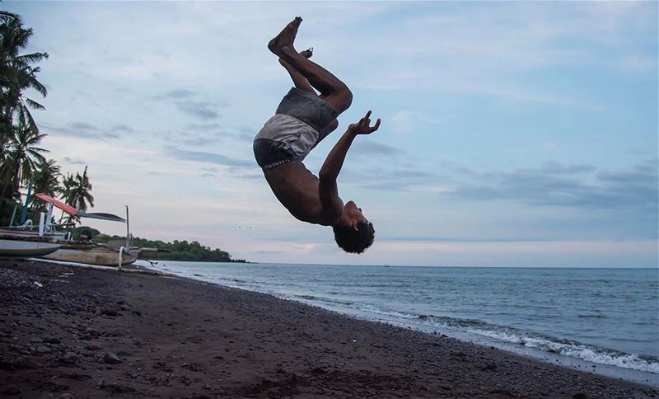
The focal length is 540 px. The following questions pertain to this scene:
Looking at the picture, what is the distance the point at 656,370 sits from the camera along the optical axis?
40.2 feet

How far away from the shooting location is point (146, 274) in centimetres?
3008

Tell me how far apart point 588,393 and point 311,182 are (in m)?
7.35

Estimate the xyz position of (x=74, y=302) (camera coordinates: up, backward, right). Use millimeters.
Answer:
(-2035, -10664, -5018)

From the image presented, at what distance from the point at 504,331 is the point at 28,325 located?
50.6 ft

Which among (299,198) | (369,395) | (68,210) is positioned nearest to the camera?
(299,198)

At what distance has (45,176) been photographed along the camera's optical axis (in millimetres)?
55062

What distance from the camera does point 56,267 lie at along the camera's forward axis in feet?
77.4

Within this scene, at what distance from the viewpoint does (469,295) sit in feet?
133

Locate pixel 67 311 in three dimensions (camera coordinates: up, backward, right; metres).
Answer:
(-1.96, -9.52, -4.61)

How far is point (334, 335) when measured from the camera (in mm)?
12094

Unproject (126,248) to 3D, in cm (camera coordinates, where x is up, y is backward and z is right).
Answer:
(-278, -3072, -1151)

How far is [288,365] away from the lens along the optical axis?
7941mm

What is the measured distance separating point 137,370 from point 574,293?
1819 inches

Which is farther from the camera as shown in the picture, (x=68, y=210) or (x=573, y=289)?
(x=573, y=289)

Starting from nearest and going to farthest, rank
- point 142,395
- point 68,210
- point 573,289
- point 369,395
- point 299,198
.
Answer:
point 299,198
point 142,395
point 369,395
point 68,210
point 573,289

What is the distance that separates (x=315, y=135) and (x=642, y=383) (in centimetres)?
968

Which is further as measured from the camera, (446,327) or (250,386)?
(446,327)

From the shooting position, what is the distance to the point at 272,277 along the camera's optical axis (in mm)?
67875

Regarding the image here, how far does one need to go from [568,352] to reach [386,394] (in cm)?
928

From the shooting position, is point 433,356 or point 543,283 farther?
point 543,283

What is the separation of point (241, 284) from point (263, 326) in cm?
2815

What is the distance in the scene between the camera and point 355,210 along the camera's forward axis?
4.70m
